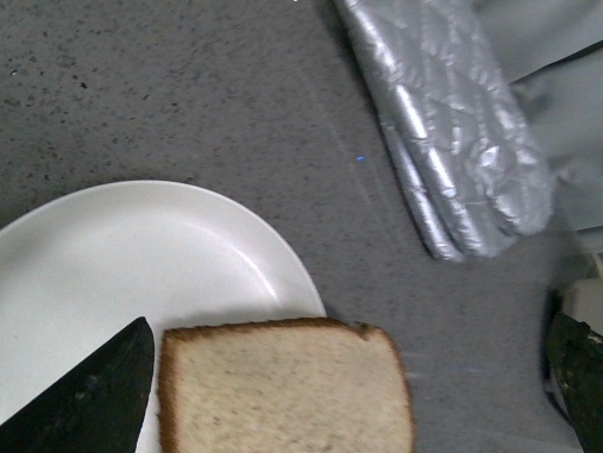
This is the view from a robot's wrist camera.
In this image, the depth of point (397,146) is roughly 33.5 cm.
Of point (500,428) and point (334,155), the shallower in depth is point (334,155).
Point (252,114) has a depth from the camera of 26.5 cm.
The estimated depth of point (177,387) from the camera is 19.4 cm.
A straight line from point (331,90) to point (252,358) would be 18.4 cm long.
The depth of point (252,358) is 21.5 cm.
The estimated depth of point (331,90) from the camera is 31.5 cm.
